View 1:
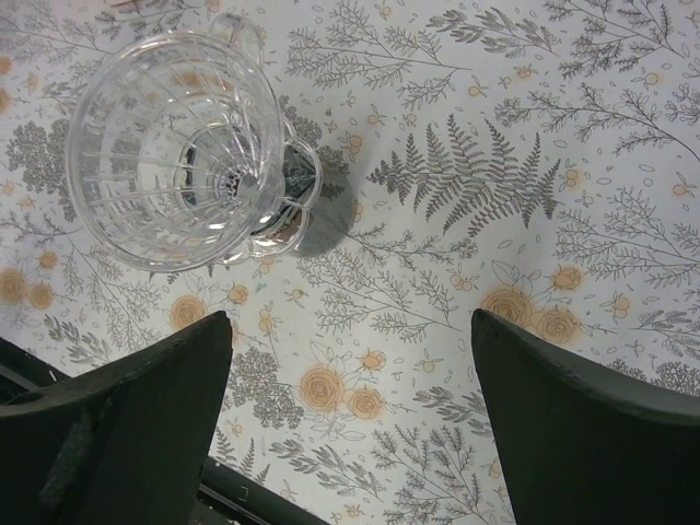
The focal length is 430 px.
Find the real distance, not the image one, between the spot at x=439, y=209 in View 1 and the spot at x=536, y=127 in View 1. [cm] 10.3
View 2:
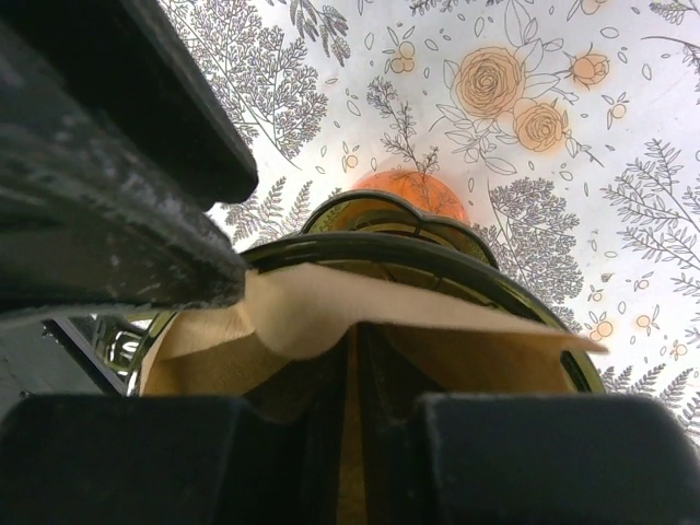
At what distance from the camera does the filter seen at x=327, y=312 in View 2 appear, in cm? 6.7
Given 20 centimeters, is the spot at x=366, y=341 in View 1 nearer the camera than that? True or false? false
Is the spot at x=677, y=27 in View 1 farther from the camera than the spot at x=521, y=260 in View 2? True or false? true
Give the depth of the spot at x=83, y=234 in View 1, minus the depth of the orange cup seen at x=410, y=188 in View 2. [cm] 16.7
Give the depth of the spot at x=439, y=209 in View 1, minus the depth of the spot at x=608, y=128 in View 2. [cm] 11.5
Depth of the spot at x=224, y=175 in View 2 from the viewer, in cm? 8.1
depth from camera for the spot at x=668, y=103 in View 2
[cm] 24.1
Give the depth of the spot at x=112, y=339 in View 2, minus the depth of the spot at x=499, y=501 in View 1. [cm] -24.9
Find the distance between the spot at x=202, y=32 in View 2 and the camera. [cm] 26.2
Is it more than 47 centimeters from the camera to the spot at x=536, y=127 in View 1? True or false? false
